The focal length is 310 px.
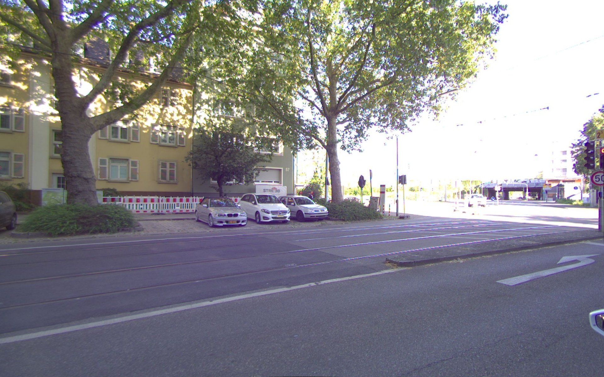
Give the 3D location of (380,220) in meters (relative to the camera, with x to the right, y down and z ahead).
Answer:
(4.24, 1.59, 17.27)

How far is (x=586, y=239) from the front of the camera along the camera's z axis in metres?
10.0

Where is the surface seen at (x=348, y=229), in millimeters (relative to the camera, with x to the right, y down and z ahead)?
(1758, 1482, 12293)

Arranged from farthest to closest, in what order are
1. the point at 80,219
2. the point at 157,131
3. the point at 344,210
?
1. the point at 157,131
2. the point at 344,210
3. the point at 80,219

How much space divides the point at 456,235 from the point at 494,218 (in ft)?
31.6

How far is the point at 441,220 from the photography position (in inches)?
667

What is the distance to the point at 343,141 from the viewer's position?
2520 cm

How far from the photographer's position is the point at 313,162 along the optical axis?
67.4 meters

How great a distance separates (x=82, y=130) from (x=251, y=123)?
43.1ft

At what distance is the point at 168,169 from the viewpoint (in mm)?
25612

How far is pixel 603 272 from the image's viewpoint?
5.92 meters

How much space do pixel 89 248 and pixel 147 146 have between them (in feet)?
62.5

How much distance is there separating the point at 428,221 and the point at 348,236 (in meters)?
7.89

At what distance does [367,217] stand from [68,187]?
50.3ft

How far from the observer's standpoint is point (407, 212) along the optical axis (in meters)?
24.8

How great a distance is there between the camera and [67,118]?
12495 millimetres

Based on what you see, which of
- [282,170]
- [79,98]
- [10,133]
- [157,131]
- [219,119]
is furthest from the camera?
[282,170]

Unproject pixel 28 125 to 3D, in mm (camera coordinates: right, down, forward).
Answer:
(-18461, -4188, 20726)

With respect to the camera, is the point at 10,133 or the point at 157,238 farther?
the point at 10,133

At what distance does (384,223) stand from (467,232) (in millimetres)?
4240

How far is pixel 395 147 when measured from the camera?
22958 mm

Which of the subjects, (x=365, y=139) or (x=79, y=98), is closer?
(x=79, y=98)

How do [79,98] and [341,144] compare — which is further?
[341,144]
